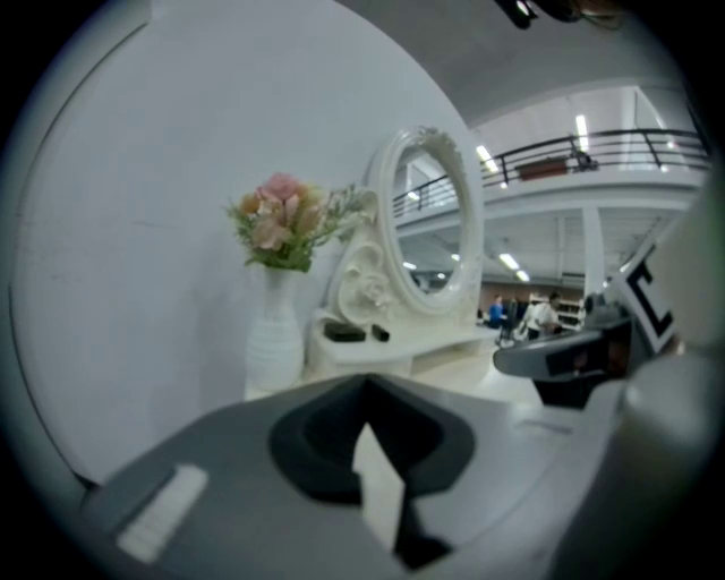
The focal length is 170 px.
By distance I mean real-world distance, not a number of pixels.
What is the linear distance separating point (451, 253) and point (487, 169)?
2187mm

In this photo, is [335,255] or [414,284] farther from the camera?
[414,284]

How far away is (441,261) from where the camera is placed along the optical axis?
3846 mm

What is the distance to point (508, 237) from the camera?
2833 millimetres

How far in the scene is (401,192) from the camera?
144.80 inches

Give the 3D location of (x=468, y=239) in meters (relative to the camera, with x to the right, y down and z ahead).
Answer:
(0.449, -0.220, 0.655)

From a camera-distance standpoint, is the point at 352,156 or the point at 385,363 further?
the point at 352,156

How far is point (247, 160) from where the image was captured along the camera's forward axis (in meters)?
0.25

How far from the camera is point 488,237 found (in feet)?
10.27

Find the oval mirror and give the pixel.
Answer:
(429,221)

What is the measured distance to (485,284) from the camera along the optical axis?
484.6 centimetres

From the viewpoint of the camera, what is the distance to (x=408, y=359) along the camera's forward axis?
1.039ft

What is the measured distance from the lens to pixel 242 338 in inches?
11.26

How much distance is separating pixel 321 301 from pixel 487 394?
416mm

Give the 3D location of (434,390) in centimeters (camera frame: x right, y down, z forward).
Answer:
(3.5, 5.0, 7.5)

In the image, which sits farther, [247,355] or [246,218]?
[247,355]

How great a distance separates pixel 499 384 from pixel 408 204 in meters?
4.14

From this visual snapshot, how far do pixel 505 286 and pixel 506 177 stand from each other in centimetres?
341.7
